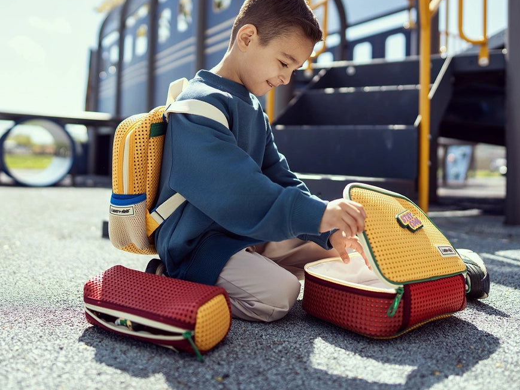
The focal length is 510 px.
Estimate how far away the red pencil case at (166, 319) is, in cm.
115.5
